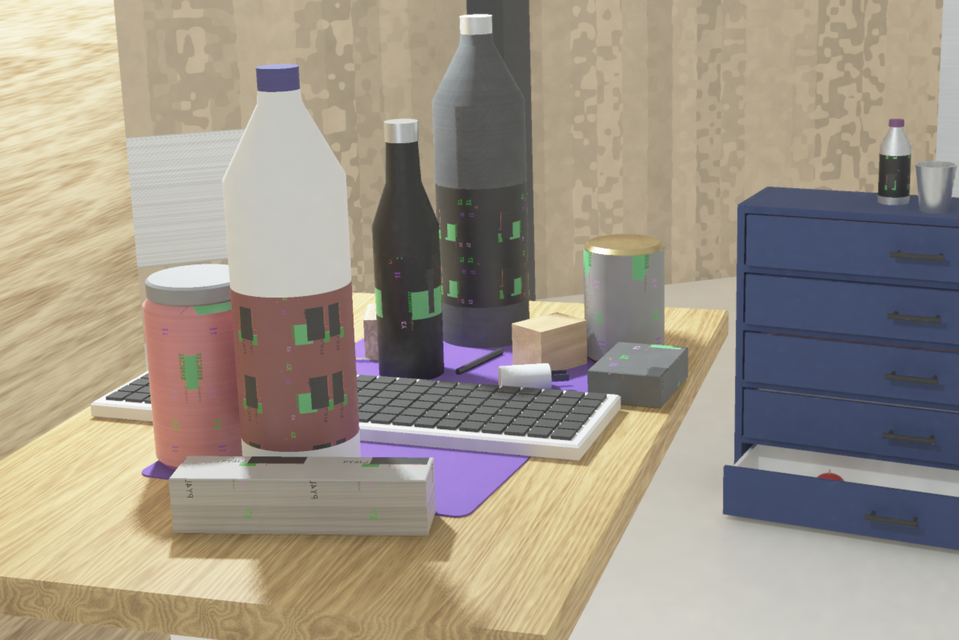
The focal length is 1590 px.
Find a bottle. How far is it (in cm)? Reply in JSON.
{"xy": [291, 281], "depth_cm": 111.0}
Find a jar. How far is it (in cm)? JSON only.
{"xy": [192, 363], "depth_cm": 119.1}
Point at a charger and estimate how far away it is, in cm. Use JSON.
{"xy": [530, 375], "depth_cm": 138.3}
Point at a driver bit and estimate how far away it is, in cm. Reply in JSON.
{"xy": [479, 361], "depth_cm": 146.8}
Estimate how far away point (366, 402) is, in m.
1.331
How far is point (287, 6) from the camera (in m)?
4.557
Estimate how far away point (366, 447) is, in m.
1.266
